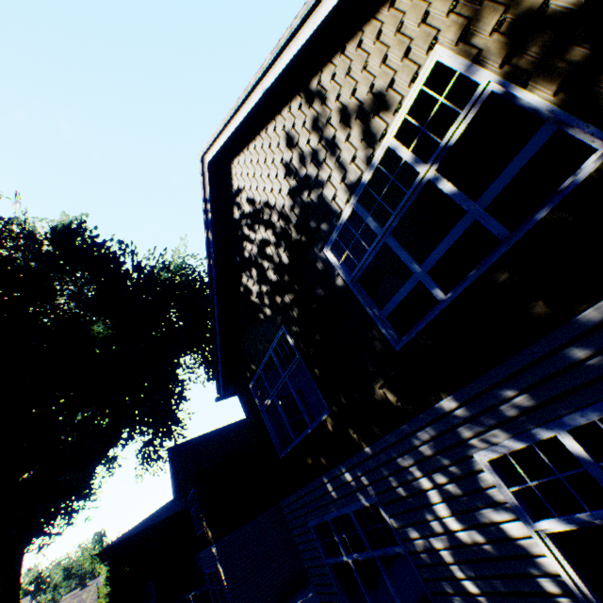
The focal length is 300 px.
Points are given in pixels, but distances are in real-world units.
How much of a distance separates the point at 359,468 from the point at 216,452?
1464 centimetres

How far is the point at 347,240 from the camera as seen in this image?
11391 mm

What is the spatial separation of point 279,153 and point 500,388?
207 inches

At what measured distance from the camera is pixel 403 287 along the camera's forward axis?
32.6 feet

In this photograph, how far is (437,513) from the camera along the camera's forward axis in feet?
13.1

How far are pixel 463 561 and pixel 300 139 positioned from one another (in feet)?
21.6

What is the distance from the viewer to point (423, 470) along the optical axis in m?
4.09

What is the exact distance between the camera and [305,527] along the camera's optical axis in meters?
6.96

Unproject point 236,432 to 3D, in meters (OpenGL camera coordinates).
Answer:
(-4.21, -8.46, -19.41)

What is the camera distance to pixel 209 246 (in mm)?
8375

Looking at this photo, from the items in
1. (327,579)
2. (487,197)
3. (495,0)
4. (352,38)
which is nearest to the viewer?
(495,0)

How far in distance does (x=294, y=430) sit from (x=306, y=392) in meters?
7.87

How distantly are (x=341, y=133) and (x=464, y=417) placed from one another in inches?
164

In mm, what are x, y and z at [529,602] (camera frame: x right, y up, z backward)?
(2426, -3210, -3215)

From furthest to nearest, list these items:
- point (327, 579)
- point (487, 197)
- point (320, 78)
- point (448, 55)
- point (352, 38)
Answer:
point (487, 197) > point (327, 579) > point (320, 78) > point (352, 38) > point (448, 55)

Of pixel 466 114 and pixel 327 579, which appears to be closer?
pixel 466 114

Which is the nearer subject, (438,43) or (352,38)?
(438,43)

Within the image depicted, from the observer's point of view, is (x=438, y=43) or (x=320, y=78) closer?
(x=438, y=43)

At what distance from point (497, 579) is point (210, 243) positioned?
834cm

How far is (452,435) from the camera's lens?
145 inches

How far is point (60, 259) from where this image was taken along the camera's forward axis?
21125 millimetres

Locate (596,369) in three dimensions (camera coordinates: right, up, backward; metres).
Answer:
(2.48, -0.57, -2.53)

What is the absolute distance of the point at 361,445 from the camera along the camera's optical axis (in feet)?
16.5
